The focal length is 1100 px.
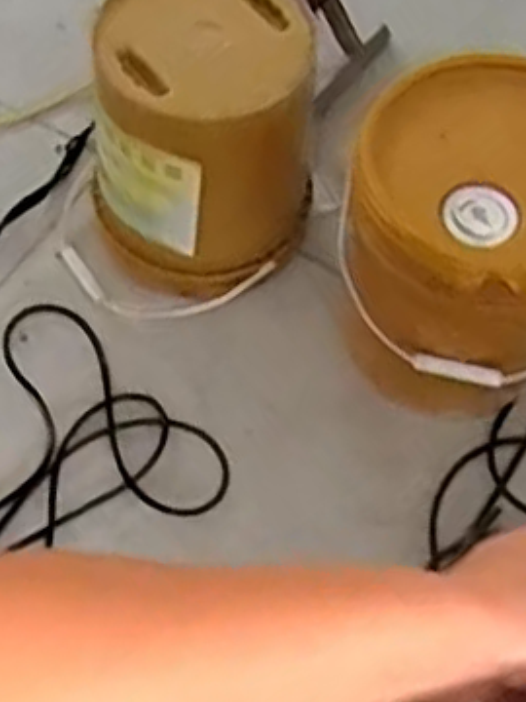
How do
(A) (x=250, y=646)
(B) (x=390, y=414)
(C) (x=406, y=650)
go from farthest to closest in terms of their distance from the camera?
(B) (x=390, y=414) → (C) (x=406, y=650) → (A) (x=250, y=646)

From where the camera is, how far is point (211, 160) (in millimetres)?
1331

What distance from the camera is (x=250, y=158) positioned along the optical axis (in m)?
1.332

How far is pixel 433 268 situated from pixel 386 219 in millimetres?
72

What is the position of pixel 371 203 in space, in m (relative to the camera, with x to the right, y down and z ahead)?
(0.114, -0.157, 1.184)

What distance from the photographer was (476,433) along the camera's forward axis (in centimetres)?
144.6

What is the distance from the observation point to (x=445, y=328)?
4.182 ft

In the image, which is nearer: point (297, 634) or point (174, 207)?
point (297, 634)

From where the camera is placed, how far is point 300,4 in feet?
4.571

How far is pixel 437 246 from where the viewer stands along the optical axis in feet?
3.853

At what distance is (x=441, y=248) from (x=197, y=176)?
13.18 inches

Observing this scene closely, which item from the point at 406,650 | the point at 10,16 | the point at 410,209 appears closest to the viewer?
the point at 406,650

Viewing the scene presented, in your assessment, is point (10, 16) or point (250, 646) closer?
point (250, 646)

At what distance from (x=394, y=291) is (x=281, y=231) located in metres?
0.260

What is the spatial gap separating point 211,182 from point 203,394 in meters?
0.288

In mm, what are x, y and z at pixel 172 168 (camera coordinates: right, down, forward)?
(-111, -222, 1334)

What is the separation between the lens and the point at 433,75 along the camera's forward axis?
1245 mm

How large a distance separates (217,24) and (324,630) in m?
1.039

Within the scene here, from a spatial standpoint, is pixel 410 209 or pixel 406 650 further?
pixel 410 209

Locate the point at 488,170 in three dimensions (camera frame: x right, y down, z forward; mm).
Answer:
(241, -194, 1206)

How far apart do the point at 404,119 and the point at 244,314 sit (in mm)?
379

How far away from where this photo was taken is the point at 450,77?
1238 millimetres

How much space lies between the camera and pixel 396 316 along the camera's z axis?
4.196 feet
